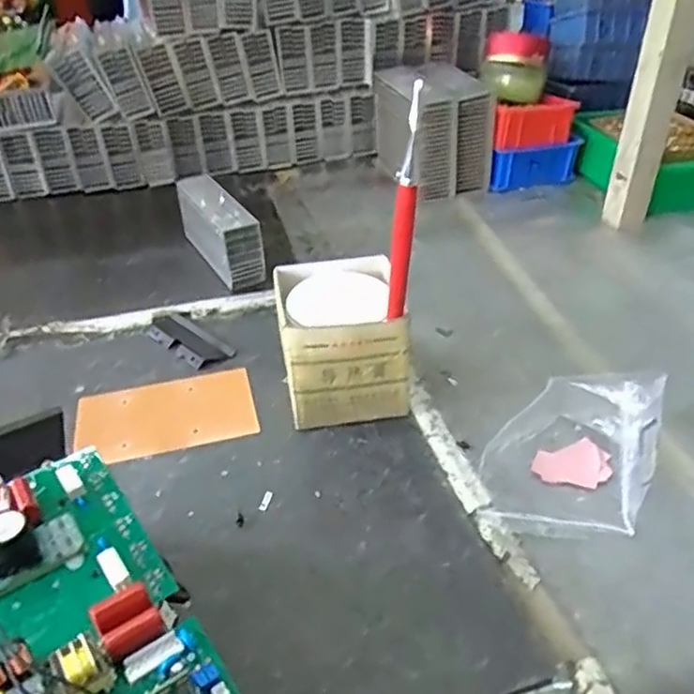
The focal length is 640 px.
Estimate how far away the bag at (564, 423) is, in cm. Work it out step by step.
Endpoints: (480, 456), (656, 456)
True size ≈ 13.6 cm
Size in pixels = 656 − 480 = 176 px
Distance = focal length × true size ÷ size in pixels = 640 × 13.6 ÷ 176 = 49.5 cm
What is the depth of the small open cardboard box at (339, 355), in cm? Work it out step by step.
Endpoints: (341, 259), (341, 424)
True size ≈ 15.1 cm
Size in pixels = 424 − 259 = 165 px
Distance = focal length × true size ÷ size in pixels = 640 × 15.1 ÷ 165 = 58.6 cm
